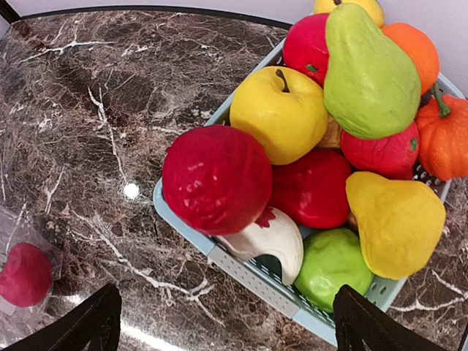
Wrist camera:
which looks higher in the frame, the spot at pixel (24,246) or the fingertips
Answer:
the spot at pixel (24,246)
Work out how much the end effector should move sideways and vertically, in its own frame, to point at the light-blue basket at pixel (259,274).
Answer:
right by 2.3 centimetres / down by 5.7 centimetres
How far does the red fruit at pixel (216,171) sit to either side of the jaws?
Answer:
left by 0.6 centimetres
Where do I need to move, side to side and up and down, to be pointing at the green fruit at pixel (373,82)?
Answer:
right by 8.1 centimetres / up by 8.4 centimetres
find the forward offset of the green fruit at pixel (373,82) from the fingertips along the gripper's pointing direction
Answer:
6.7 centimetres
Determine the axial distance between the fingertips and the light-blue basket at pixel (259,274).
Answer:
6.8 centimetres
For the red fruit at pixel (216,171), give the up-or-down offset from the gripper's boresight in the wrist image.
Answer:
up by 3.1 centimetres
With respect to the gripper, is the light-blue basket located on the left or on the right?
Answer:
right
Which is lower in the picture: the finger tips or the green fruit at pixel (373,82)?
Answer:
the finger tips
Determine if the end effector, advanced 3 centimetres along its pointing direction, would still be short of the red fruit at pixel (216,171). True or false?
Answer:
true
